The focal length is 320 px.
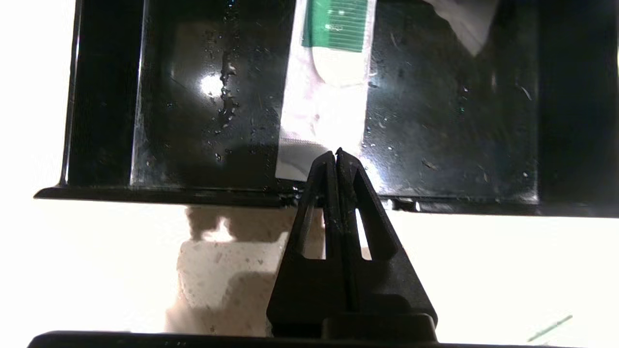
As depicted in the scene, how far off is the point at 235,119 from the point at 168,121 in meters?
0.032

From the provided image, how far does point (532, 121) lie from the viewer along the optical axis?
148mm

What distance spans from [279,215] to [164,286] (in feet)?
0.212

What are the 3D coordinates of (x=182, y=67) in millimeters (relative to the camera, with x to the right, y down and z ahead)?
(-62, -54, 152)

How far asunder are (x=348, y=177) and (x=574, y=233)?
0.132 metres

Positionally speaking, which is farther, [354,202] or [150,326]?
[150,326]

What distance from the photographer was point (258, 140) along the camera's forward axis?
0.150 meters

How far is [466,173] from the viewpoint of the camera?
0.482 ft

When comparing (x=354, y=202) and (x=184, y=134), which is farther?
(x=184, y=134)

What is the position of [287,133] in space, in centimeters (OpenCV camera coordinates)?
(-1.1, -2.1, 14.9)

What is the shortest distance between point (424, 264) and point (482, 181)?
4.9cm

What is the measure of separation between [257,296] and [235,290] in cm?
1.1

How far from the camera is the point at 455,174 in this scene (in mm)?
147

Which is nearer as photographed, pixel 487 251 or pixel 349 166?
pixel 349 166

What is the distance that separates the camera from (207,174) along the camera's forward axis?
0.488ft

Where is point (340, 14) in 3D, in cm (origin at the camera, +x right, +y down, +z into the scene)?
(1.4, -7.8, 14.9)

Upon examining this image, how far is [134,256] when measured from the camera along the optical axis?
152mm

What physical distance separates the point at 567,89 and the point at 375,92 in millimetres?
85

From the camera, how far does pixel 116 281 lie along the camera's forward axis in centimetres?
14.9

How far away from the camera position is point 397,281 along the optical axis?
0.075 meters

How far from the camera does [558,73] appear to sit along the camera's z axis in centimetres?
14.3
